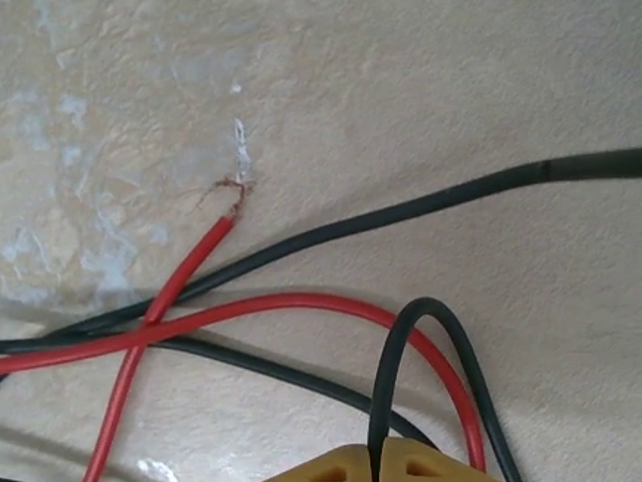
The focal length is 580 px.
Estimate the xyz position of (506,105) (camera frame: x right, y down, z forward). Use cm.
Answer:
(3.5, -2.6, 10.9)

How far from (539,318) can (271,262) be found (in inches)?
2.19

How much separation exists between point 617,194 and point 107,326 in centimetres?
10.8

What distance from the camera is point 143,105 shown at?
0.408 feet

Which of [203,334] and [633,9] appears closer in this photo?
[633,9]

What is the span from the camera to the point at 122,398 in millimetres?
131

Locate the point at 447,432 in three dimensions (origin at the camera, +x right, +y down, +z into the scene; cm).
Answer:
(2.6, 4.0, 11.8)

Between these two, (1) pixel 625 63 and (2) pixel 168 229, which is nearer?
(1) pixel 625 63

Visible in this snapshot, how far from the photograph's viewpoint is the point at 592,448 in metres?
0.111

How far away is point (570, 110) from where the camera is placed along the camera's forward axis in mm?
106

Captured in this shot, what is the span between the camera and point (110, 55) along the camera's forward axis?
0.125m

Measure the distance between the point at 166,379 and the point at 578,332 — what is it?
0.289ft

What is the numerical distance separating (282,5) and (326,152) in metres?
0.030

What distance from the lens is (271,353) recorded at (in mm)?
124

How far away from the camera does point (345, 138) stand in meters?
0.116

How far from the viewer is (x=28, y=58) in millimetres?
129

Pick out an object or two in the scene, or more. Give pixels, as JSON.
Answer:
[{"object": "red cable", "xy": [278, 306]}]
